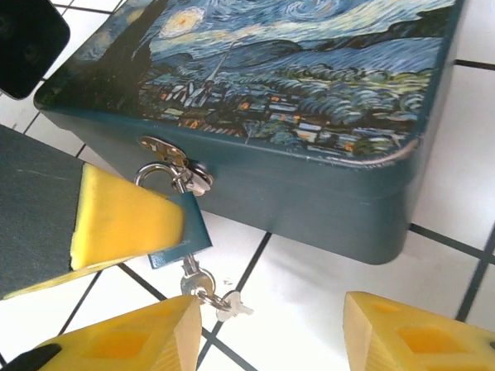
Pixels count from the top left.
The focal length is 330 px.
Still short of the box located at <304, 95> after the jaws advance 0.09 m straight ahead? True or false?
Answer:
false
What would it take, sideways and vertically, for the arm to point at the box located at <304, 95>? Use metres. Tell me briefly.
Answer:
Adjust 0.010 m to the right and 0.053 m up.
